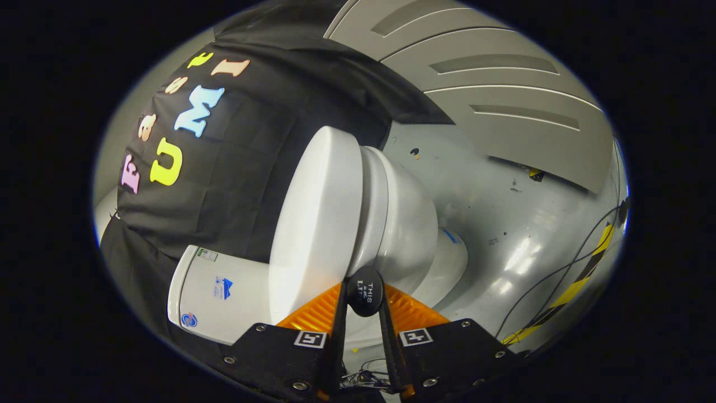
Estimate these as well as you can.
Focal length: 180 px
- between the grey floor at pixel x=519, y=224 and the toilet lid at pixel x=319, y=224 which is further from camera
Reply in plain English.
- For the grey floor at pixel x=519, y=224 versus the toilet lid at pixel x=319, y=224, the deeper object is the grey floor.
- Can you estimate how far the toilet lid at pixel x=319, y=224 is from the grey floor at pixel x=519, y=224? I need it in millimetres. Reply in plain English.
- The distance of the grey floor at pixel x=519, y=224 from the toilet lid at pixel x=319, y=224 is about 402 millimetres.
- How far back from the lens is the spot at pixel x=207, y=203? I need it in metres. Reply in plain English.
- The distance between the lens and the spot at pixel x=207, y=203 is 0.799 metres.
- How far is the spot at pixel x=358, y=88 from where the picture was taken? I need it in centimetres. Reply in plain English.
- The spot at pixel x=358, y=88 appears at a camera distance of 80.4 centimetres.
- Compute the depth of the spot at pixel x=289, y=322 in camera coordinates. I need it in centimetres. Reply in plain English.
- Relative to the camera, the spot at pixel x=289, y=322 sits at a depth of 8.0 centimetres.
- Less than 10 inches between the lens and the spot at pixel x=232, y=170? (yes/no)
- No.
